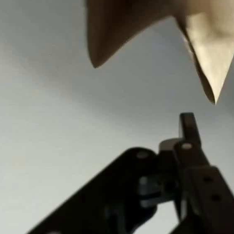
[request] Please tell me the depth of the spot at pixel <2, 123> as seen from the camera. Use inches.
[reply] Somewhere near 18.3 inches.
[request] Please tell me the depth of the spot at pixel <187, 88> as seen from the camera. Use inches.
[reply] I'd say 26.7 inches.
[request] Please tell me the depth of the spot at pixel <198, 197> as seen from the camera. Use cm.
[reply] 8.8 centimetres from the camera.
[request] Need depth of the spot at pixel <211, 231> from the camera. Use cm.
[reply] I'd estimate 7.2 centimetres.
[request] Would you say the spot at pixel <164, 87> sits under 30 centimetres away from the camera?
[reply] no
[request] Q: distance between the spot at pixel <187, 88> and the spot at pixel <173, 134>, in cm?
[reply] Looks like 13.3 centimetres.
